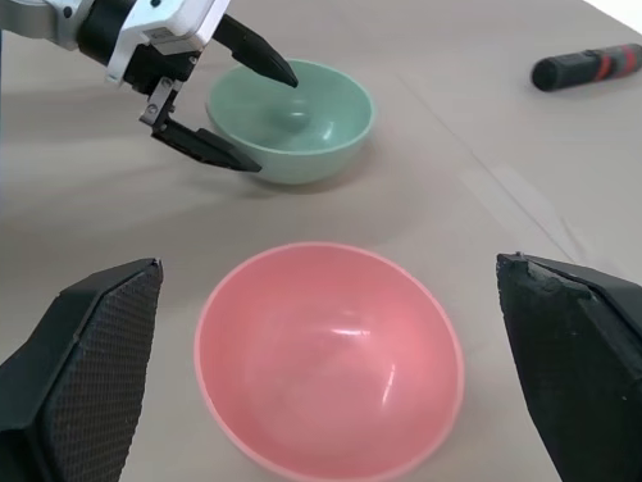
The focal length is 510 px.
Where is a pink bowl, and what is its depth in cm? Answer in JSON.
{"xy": [329, 355], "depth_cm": 30.6}
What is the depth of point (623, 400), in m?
0.064
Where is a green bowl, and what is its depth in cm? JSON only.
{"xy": [306, 131], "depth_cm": 44.1}
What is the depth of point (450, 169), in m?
0.436
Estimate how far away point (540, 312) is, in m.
0.084
